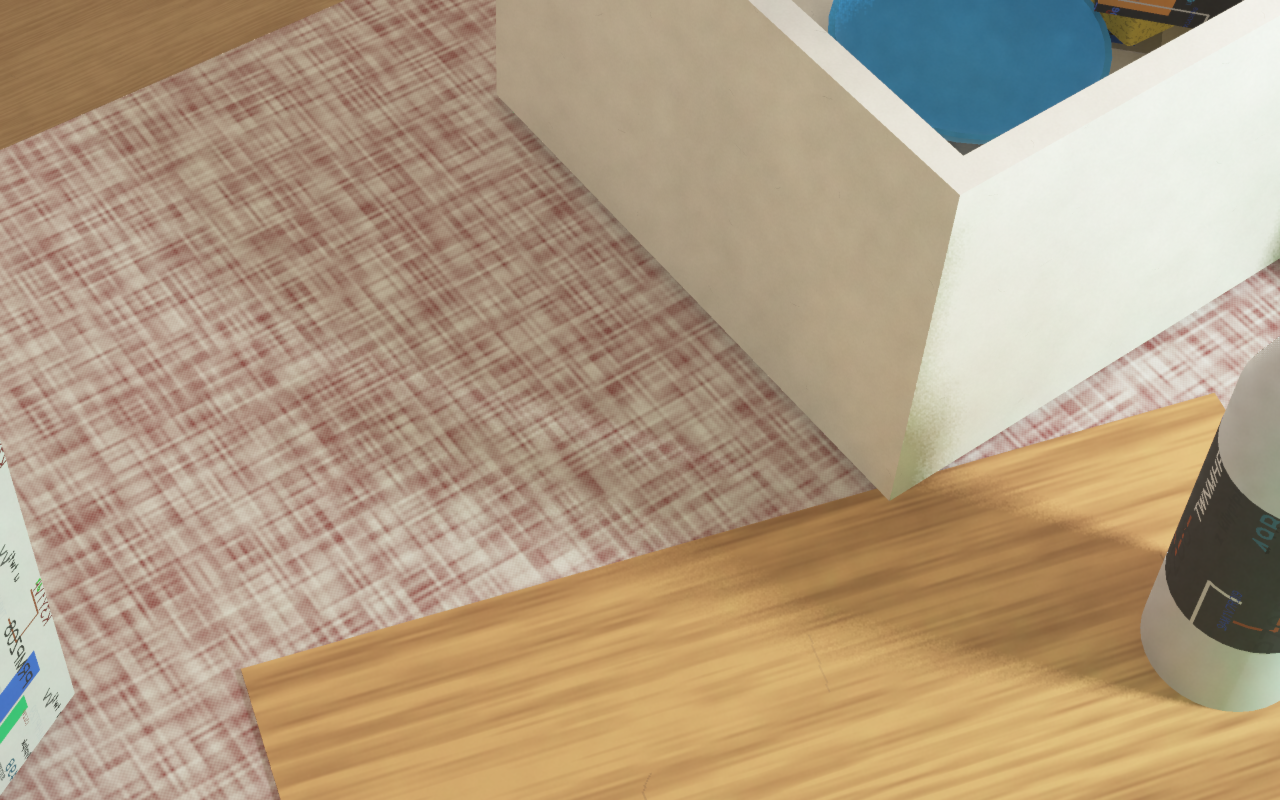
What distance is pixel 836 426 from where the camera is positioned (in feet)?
2.860

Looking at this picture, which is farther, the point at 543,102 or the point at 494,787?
the point at 543,102

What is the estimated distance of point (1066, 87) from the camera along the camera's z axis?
38.80 inches

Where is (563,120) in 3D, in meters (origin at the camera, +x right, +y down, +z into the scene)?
(-0.031, -0.115, 0.943)

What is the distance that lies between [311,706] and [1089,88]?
0.340m

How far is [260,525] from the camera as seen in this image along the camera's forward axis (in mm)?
847

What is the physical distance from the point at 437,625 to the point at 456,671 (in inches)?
0.80

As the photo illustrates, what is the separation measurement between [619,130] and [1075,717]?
288 millimetres

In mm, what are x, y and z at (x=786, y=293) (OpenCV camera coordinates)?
(55, -40, 855)

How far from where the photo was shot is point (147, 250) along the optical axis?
3.035 feet

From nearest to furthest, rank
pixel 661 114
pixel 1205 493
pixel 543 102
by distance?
pixel 1205 493 < pixel 661 114 < pixel 543 102

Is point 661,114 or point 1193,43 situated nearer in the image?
point 1193,43

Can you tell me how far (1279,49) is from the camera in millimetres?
807

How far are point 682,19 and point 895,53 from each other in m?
0.204

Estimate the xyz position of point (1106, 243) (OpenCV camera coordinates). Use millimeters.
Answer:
(168, -56, 828)

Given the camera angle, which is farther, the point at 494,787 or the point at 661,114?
the point at 661,114

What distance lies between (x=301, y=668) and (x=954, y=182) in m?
0.285

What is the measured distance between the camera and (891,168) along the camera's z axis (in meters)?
0.756

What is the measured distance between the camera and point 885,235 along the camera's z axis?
77.8cm

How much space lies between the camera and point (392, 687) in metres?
0.806

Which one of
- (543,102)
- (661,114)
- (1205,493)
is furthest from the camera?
(543,102)

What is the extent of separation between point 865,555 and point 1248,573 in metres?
0.151

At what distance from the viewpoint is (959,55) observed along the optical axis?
3.292 ft
